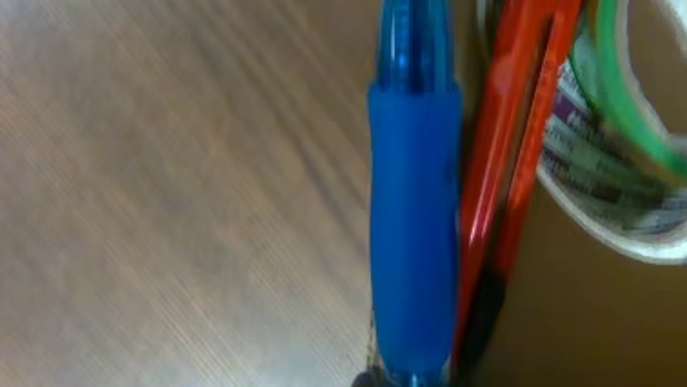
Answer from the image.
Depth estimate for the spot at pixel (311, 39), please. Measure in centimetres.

About 19.7 cm.

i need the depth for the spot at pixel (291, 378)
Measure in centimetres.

About 23.3 cm.

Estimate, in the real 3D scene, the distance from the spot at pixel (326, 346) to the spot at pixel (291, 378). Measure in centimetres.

About 2.0 cm.

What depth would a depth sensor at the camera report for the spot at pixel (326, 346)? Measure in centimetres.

About 22.7 cm.

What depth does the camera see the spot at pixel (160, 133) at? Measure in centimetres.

About 21.6 cm.

